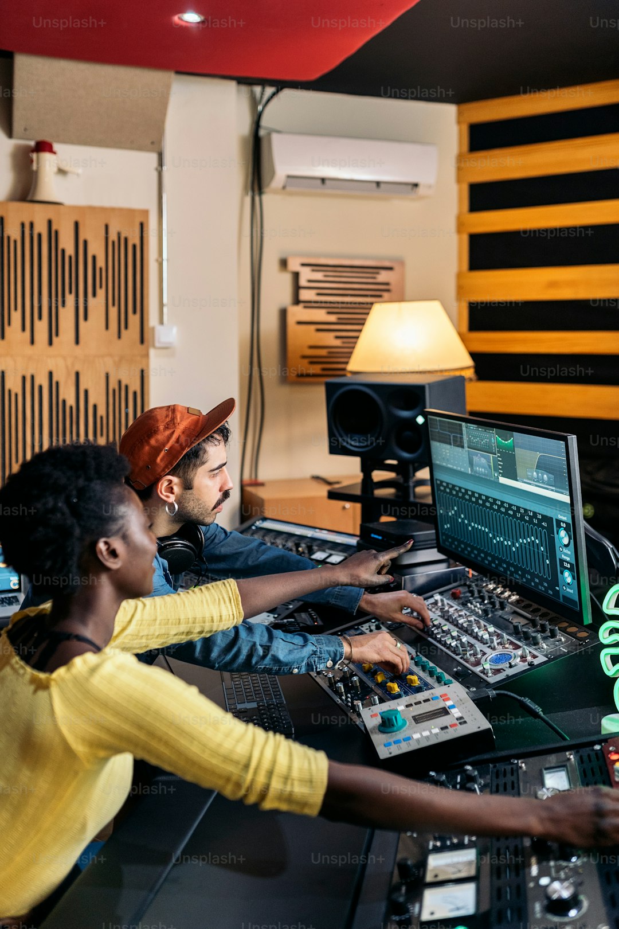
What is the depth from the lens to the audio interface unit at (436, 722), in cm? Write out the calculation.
Opposite edges: (373, 745), (483, 715)
True size parallel to the image plane ≈ 18.1 cm
Size in the image = √((483 - 373)² + (745 - 715)²) = 114 px
Focal length ≈ 840 px
Depth = focal length × true size / size in the image = 840 × 18.1 / 114 = 133.4 cm
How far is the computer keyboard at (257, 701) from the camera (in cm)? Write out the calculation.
Opposite edges: (220, 672), (293, 736)
True size parallel to the image plane ≈ 19.0 cm
Size in the image = √((293 - 220)² + (736 - 672)²) = 97 px
Depth = focal length × true size / size in the image = 840 × 19.0 / 97 = 164.5 cm
